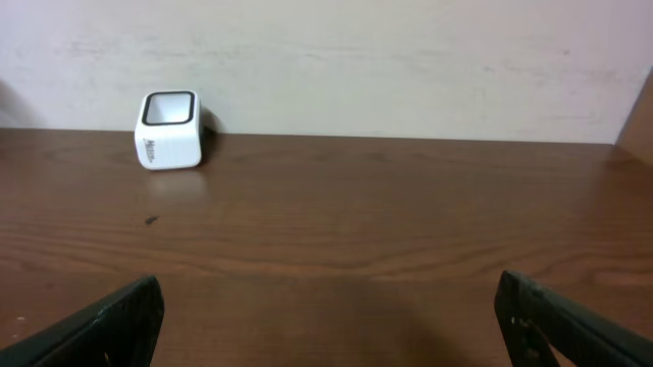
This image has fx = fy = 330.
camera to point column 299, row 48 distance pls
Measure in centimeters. Approximately 53.8 centimeters
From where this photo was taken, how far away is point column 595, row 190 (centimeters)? Approximately 46.6 centimeters
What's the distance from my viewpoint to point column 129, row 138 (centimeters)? Approximately 58.6 centimeters
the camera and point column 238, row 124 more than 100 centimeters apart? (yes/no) No
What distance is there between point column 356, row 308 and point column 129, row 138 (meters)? Approximately 0.516 meters
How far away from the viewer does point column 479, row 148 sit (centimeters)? Approximately 57.8 centimeters
